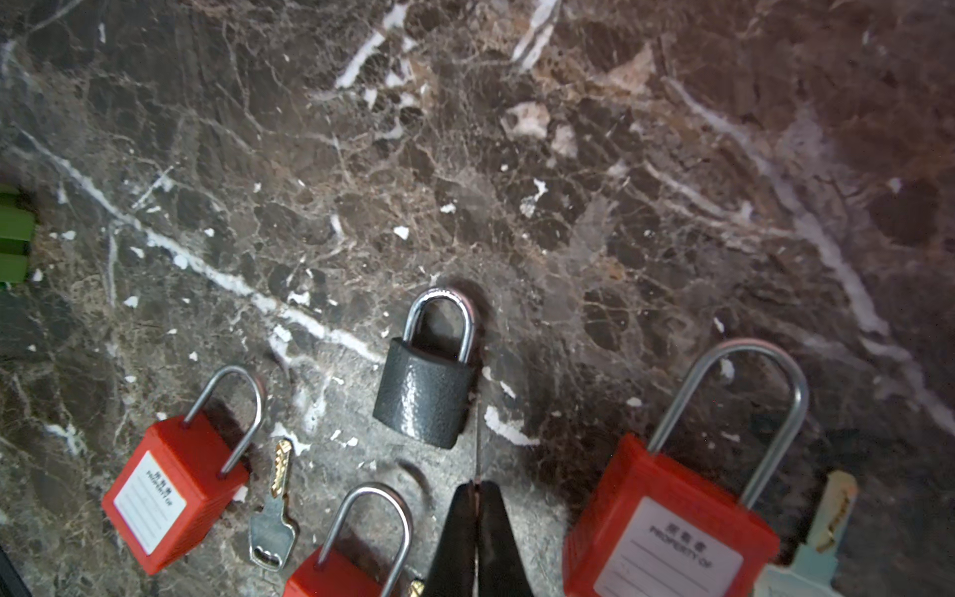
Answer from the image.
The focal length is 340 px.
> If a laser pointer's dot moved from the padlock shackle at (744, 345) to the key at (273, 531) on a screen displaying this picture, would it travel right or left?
left
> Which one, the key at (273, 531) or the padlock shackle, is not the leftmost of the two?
the padlock shackle
